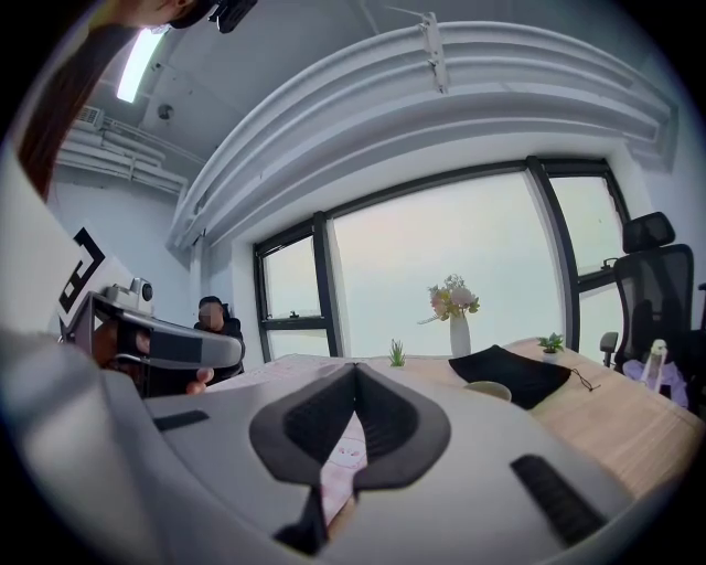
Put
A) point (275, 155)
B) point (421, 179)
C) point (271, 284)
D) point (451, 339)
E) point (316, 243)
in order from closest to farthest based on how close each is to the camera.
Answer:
1. point (451, 339)
2. point (275, 155)
3. point (421, 179)
4. point (316, 243)
5. point (271, 284)

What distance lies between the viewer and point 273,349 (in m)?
1.66

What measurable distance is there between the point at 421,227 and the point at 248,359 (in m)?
1.97

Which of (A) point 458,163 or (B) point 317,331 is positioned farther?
(B) point 317,331

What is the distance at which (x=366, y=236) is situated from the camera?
1256mm

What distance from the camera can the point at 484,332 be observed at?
88.4cm

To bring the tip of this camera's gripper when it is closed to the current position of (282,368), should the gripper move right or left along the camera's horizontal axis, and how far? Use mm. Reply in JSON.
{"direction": "left", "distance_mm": 375}

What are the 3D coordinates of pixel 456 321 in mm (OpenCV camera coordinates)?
(362, 143, 551)

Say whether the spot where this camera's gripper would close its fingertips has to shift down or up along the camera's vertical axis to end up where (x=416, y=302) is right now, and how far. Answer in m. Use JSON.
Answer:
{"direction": "down", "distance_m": 0.084}

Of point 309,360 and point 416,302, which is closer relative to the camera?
point 309,360

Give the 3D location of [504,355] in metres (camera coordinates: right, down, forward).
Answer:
(0.534, 0.265, 0.457)

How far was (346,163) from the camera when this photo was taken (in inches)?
37.20

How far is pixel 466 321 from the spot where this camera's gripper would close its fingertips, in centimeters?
60.3

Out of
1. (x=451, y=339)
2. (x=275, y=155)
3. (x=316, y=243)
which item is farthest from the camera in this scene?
(x=316, y=243)

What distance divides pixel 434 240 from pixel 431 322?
0.55 meters

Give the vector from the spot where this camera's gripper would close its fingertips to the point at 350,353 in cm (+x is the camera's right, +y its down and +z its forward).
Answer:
(-4.7, 51.9, 117.5)

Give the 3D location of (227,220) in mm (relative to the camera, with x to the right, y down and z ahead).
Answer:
(-1443, -699, 1529)

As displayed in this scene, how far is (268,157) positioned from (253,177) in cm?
22.0

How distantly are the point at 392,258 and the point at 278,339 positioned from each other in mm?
1399

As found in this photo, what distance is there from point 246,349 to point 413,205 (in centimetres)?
198.6

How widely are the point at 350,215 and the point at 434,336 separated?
111.2 cm

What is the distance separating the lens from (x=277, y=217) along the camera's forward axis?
4.276 feet

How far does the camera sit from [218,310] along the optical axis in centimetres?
116.5

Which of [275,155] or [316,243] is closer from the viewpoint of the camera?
[275,155]

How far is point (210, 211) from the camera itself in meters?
1.22

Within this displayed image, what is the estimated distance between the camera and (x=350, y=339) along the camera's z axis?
50.97 inches

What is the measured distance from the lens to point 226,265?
1.55m
